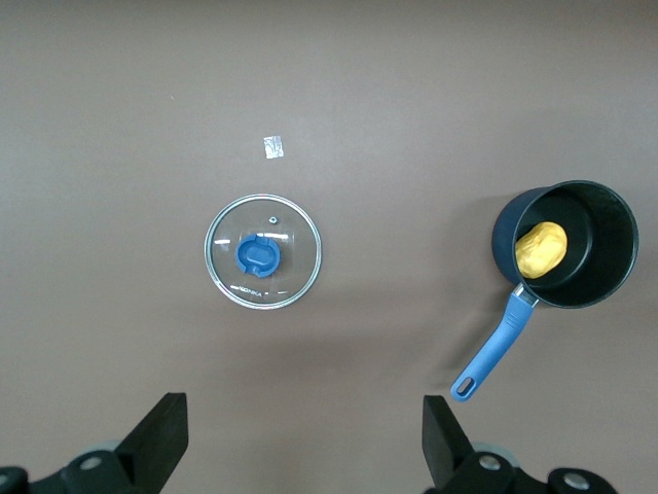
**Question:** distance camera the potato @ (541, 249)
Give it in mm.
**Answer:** 553 millimeters.

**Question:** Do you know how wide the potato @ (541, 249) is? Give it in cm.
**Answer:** 5.9 centimeters.

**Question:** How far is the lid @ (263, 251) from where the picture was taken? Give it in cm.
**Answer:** 54.2 centimeters.

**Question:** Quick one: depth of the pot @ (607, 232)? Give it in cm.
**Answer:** 56.7 centimeters.

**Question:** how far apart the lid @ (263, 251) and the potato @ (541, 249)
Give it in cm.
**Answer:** 38.5 centimeters.

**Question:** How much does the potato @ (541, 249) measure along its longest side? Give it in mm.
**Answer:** 87 millimeters.

